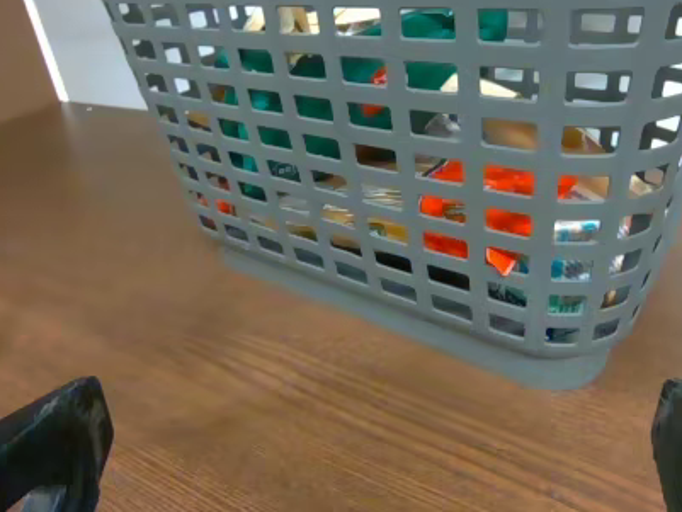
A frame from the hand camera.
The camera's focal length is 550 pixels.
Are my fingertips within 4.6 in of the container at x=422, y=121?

No

